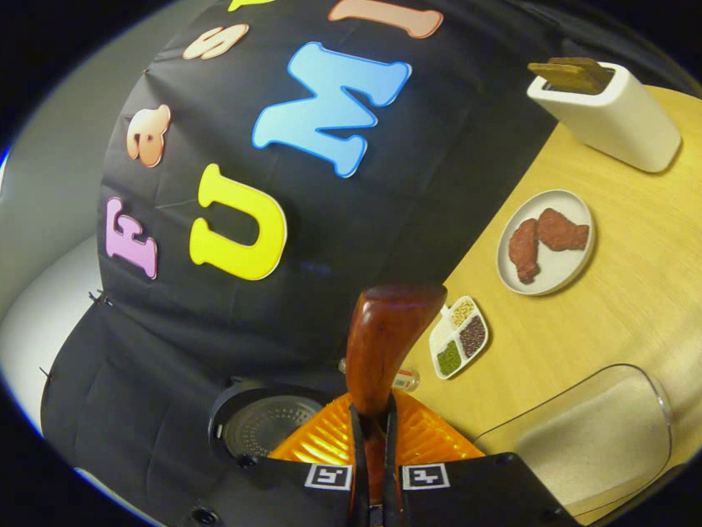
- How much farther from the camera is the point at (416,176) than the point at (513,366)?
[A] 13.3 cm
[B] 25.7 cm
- B
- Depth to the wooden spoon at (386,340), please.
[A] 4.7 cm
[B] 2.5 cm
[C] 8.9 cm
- C
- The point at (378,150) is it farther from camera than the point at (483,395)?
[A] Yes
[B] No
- A
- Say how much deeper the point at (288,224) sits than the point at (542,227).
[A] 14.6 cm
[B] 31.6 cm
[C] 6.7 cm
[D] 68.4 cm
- B
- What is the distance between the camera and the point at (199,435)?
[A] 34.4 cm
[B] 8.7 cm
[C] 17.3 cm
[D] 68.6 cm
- D
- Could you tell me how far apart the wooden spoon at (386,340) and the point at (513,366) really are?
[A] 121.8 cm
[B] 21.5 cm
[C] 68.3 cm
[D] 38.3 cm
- D
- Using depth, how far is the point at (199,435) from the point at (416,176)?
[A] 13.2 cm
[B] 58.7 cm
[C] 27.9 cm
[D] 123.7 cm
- D
